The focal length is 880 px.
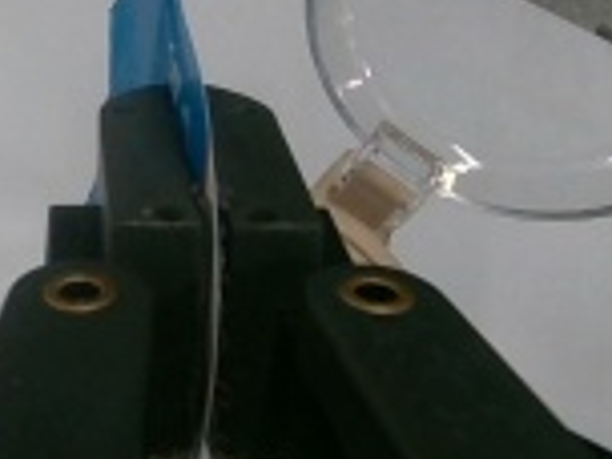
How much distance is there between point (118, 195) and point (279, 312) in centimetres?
2.1

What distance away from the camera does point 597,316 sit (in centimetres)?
34.6

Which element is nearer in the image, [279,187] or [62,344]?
[62,344]

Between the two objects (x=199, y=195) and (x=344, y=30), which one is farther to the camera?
(x=344, y=30)

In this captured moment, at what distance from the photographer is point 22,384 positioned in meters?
0.064

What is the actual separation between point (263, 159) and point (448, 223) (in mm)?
243

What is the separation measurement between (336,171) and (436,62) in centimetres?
3.6

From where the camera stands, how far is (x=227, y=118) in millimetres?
113

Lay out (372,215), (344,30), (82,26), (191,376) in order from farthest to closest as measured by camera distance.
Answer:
(82,26) > (372,215) > (344,30) > (191,376)

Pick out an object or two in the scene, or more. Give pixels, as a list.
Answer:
- clear cup (569, 2)

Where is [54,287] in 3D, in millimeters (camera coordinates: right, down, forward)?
(-23, 5, 76)

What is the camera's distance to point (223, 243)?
0.090m

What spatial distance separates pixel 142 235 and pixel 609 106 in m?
0.118

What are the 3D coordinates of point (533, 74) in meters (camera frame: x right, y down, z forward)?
(0.042, -0.030, 0.178)

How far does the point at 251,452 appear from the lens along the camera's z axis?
0.306ft

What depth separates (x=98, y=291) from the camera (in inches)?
3.06

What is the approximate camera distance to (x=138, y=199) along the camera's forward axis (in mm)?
90

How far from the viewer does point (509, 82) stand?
7.05 inches
